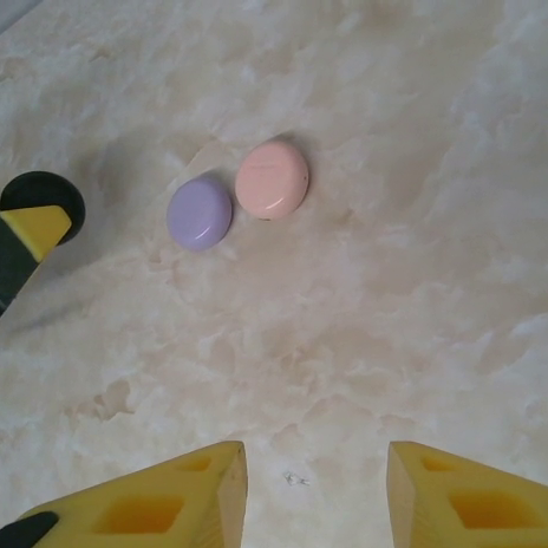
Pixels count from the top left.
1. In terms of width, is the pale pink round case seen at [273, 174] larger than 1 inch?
yes
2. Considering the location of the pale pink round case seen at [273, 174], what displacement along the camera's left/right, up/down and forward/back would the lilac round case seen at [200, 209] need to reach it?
right by 2.0 inches / up by 0.7 inches / back by 1.0 inches
